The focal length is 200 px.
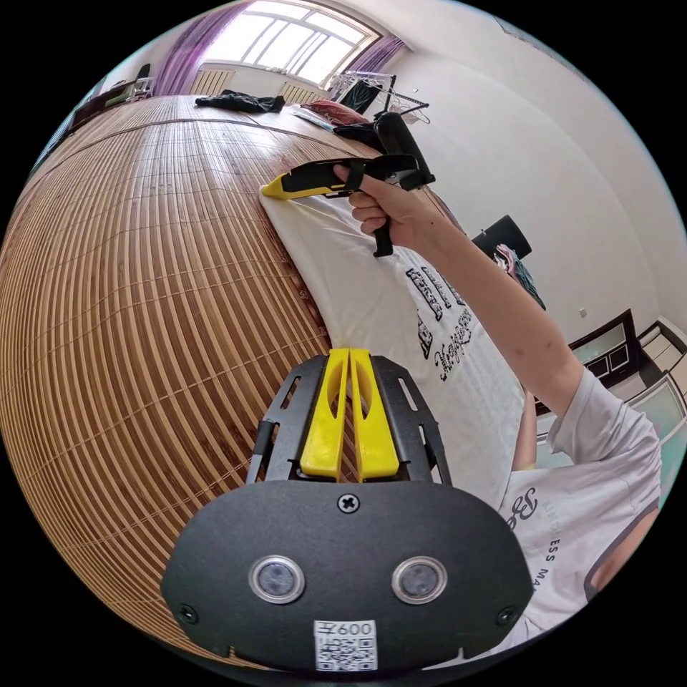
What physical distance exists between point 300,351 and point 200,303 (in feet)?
0.52

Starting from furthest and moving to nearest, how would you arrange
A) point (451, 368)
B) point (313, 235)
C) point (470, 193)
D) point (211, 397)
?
point (470, 193) → point (451, 368) → point (313, 235) → point (211, 397)

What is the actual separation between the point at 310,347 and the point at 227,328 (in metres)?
0.12

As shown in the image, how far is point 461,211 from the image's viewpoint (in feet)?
10.09

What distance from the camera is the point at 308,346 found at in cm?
30.3

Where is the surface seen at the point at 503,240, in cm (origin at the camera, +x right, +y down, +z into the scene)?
(282.4, -200.7, 264.2)

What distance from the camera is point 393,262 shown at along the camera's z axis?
20.12 inches

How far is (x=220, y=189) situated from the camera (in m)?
0.30

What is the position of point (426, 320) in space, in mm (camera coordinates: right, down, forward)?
(214, -85, 518)

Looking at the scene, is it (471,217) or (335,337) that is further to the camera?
(471,217)

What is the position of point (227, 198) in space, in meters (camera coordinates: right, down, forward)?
(-0.244, -0.314, 0.301)

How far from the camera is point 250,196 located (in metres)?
0.34

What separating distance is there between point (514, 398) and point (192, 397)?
121.6cm

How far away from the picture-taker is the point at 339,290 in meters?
0.37

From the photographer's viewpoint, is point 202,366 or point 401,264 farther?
point 401,264

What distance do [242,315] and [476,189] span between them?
4835 mm

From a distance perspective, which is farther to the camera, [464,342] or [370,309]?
[464,342]

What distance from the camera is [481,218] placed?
2923mm

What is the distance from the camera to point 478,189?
8.849 ft

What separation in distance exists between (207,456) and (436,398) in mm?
435

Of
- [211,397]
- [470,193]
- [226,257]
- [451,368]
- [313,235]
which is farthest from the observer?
[470,193]

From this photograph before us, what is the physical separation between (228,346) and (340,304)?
200 millimetres

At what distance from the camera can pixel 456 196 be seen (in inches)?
118.12
